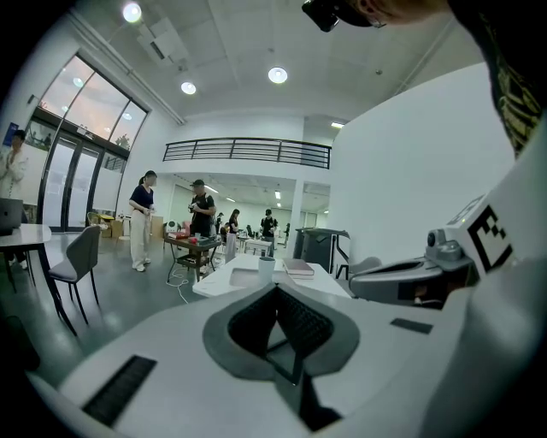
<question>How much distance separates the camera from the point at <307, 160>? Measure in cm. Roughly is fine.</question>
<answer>357 cm</answer>
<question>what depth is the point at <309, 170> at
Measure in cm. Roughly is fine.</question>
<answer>340 cm</answer>
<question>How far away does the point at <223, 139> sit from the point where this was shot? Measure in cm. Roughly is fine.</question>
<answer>382 cm</answer>
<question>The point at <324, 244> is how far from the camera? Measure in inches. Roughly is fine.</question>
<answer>68 in</answer>
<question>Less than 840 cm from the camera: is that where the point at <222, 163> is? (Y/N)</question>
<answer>Y</answer>
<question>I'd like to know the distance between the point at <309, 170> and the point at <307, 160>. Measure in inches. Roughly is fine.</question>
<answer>17 in</answer>
